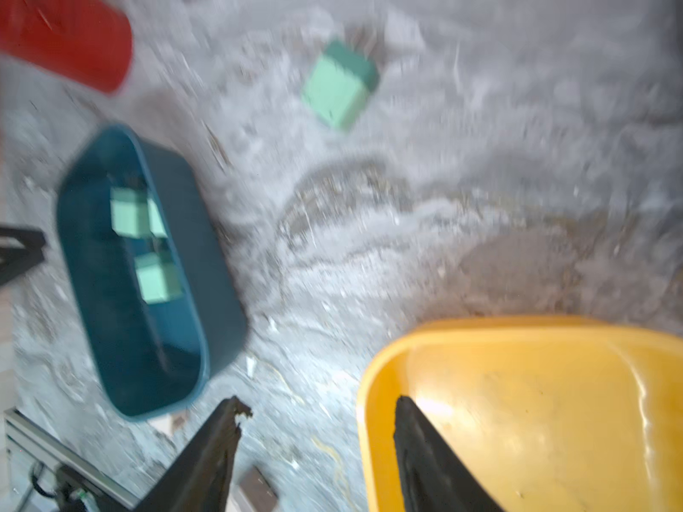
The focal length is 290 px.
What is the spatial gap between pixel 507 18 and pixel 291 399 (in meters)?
0.320

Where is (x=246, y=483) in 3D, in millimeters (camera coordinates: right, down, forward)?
(-94, 209, 279)

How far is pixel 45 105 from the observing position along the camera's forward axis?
40.8cm

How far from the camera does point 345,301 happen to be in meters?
0.244

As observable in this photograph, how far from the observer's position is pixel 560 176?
0.184m

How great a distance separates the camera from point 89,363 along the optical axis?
409 mm

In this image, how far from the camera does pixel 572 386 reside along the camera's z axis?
0.620 ft

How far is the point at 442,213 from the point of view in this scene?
21.1 centimetres

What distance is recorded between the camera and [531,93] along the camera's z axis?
18.7 cm

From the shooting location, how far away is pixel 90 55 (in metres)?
0.284

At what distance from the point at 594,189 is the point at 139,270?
0.378 meters

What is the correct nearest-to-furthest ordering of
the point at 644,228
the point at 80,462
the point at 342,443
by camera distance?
the point at 644,228 → the point at 342,443 → the point at 80,462

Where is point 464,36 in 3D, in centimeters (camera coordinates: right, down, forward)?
(8.2, -13.8, 19.8)

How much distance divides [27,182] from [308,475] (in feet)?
2.017

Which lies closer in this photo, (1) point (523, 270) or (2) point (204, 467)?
(2) point (204, 467)

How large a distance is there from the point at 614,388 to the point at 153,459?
0.480 metres

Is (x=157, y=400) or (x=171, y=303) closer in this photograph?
(x=157, y=400)
